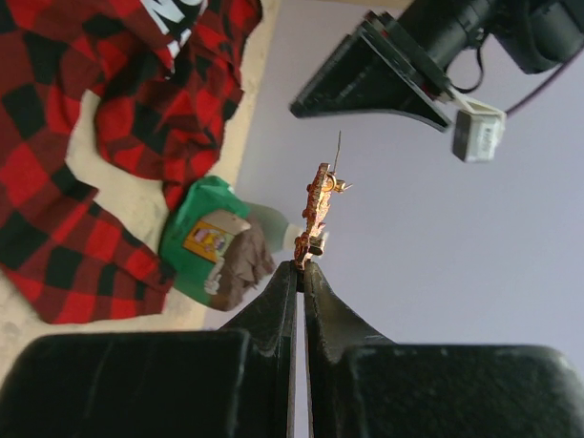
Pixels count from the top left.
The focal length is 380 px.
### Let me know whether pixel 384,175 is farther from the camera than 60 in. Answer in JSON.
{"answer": false}

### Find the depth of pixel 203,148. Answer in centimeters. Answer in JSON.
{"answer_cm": 55.6}

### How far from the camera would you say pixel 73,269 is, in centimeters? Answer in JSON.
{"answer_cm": 37.8}

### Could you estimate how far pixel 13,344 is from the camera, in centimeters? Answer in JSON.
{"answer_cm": 34.2}

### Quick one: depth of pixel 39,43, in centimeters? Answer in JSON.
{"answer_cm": 28.3}

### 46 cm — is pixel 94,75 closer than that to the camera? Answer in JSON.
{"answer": true}

